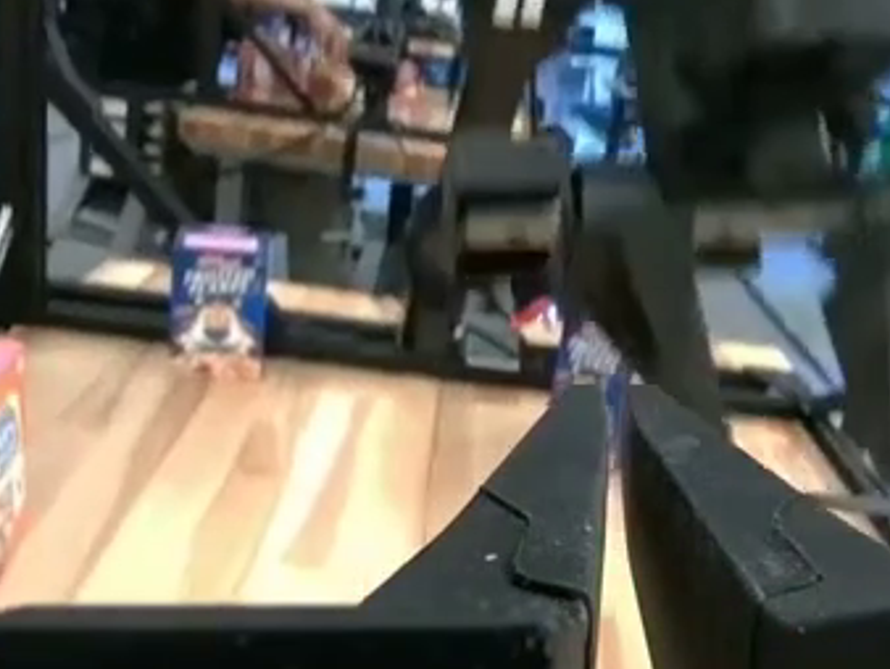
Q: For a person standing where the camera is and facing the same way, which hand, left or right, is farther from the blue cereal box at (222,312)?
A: right
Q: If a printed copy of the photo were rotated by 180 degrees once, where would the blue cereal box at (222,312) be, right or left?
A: right
